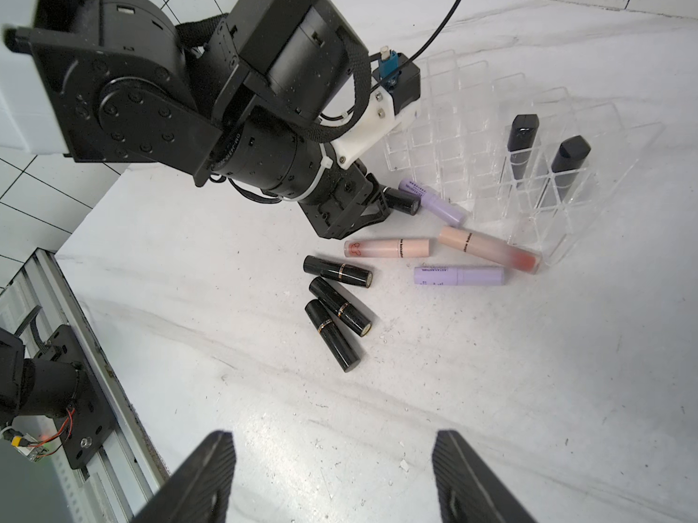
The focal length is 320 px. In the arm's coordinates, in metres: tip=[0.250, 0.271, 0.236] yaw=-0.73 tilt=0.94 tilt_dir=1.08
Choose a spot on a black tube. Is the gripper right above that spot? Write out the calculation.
Black tube: pixel (322, 321)
Going straight down, the gripper lands at: (409, 434)
Gap right in the image: about -0.079 m
Gap up in the image: about 0.099 m
Image right, in the arm's axes = (cos(yaw), sin(yaw)) = (cos(-0.73), sin(-0.73)) = (0.745, -0.667)
Image up, in the arm's axes = (-sin(yaw), cos(yaw)) = (0.667, 0.745)
Move = gap right * image right + gap up * image up = -0.079 * (0.745, -0.667) + 0.099 * (0.667, 0.745) = (0.007, 0.126) m
Target = tip + move = (0.250, 0.271) + (0.007, 0.126) = (0.257, 0.397) m
Distance to move = sqrt(0.007^2 + 0.126^2) = 0.126 m
Lined up (within 0.02 m)? 0.126 >= 0.02, so no
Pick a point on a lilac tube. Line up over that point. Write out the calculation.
Lilac tube: pixel (437, 205)
Going straight down, the gripper lands at: (409, 434)
Gap right in the image: about 0.051 m
Gap up in the image: about 0.207 m
Image right, in the arm's axes = (cos(yaw), sin(yaw)) = (cos(-0.73), sin(-0.73)) = (0.745, -0.667)
Image up, in the arm's axes = (-sin(yaw), cos(yaw)) = (0.667, 0.745)
Move = gap right * image right + gap up * image up = 0.051 * (0.745, -0.667) + 0.207 * (0.667, 0.745) = (0.176, 0.120) m
Target = tip + move = (0.250, 0.271) + (0.176, 0.120) = (0.426, 0.391) m
Distance to move = sqrt(0.176^2 + 0.120^2) = 0.213 m
Lined up already (within 0.02 m)? 0.213 >= 0.02, so no
